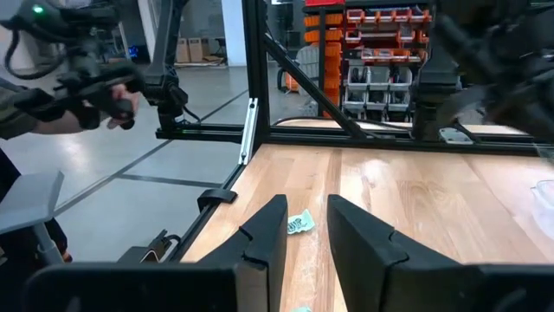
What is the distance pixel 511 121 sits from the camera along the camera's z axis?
32.3 centimetres

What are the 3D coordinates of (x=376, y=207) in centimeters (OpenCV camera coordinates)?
(14.7, 7.4, 41.7)

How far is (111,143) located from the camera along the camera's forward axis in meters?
2.94

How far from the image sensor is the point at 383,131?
0.63 m

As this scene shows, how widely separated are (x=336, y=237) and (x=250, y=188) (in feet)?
1.30

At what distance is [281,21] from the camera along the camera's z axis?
4421mm

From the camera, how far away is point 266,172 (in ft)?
1.73

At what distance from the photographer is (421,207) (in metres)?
0.41

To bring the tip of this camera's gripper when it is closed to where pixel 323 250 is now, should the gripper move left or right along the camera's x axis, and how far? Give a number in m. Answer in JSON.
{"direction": "right", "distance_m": 0.046}

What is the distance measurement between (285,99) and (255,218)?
3.65 meters

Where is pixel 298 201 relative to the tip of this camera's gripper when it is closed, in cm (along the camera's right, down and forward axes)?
(2.2, 5.0, 33.2)

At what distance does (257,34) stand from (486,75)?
1.278 ft

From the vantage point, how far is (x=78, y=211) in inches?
72.81

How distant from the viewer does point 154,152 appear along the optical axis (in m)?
2.68

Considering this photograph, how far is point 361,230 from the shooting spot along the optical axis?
7.4cm

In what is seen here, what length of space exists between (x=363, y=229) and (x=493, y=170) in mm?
564

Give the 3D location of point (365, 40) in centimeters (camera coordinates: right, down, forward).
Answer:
(66.1, -87.8, 210.0)

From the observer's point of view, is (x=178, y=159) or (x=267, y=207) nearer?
(x=267, y=207)

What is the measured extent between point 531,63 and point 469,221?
0.672ft

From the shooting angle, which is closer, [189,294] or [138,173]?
[189,294]

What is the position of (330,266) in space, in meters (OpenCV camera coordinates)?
(0.060, 0.124, 0.320)

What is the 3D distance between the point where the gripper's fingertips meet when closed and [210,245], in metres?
0.28

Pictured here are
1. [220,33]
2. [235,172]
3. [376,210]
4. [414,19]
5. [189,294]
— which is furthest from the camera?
[220,33]

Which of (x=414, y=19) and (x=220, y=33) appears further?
(x=220, y=33)

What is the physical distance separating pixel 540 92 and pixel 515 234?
17.9 centimetres

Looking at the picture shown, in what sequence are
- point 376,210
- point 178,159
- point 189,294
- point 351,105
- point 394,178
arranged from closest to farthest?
point 189,294 → point 376,210 → point 394,178 → point 351,105 → point 178,159

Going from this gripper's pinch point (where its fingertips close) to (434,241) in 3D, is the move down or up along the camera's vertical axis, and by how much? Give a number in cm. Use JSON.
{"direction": "down", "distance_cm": 8.6}
